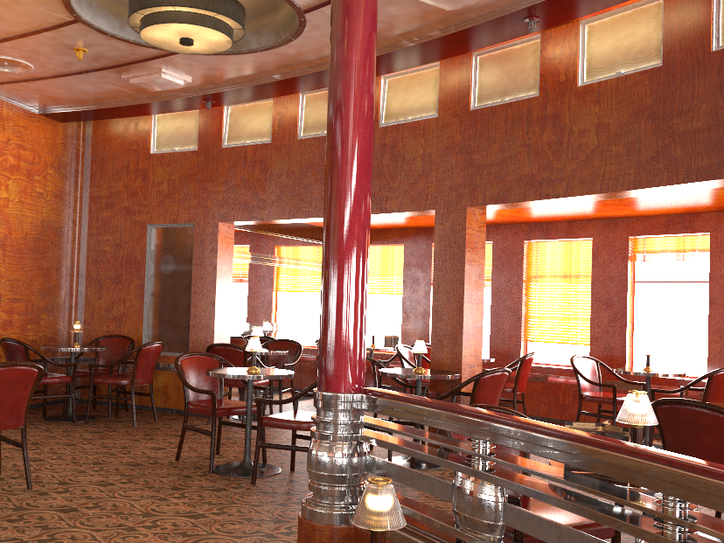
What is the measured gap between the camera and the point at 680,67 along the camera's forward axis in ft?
16.3

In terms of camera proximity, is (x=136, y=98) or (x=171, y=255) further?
(x=171, y=255)

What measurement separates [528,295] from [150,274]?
4330mm

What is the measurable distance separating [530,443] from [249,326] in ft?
21.9

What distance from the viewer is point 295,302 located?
31.7 feet

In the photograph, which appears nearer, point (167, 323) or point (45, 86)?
point (45, 86)

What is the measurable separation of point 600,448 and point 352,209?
153 cm

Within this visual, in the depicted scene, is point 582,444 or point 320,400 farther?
point 320,400

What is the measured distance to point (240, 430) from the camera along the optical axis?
7316 millimetres

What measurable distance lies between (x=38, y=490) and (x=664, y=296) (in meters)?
6.15

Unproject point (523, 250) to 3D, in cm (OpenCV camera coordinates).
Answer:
(187, -24, 908)

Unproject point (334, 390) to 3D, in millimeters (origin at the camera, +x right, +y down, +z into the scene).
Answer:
(-116, 499, 3245)

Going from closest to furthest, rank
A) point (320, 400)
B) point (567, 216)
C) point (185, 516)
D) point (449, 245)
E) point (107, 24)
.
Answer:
point (320, 400), point (185, 516), point (107, 24), point (449, 245), point (567, 216)

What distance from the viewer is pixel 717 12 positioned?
483cm

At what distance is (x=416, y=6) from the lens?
16.9 ft

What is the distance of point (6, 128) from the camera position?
7730 mm

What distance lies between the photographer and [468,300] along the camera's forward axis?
632cm

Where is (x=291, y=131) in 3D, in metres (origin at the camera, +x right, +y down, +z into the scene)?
(-0.70, -1.38, 7.68)

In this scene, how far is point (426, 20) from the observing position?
5396 millimetres

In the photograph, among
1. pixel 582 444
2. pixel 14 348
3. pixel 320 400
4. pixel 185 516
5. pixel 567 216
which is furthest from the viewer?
pixel 567 216

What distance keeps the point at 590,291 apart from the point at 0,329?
6.21 m

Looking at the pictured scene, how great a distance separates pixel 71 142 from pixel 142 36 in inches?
153

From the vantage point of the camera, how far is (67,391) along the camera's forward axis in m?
7.87
